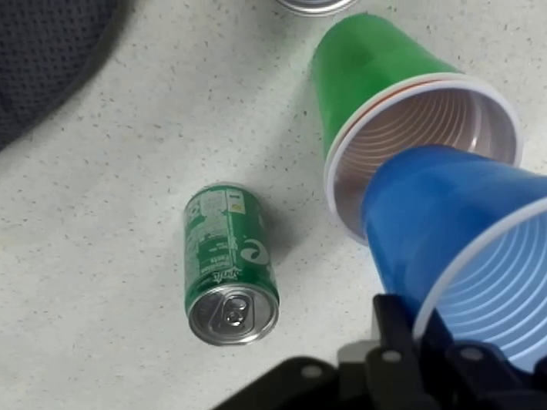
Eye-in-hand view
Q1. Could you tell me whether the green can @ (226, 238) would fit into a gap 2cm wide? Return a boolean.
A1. False

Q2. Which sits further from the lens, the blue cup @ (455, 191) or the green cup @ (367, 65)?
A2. It would be the green cup.

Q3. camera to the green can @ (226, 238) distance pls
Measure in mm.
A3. Somewhere near 352mm.

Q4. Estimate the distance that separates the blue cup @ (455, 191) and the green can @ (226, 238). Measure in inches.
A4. Around 8.2in, point to point.

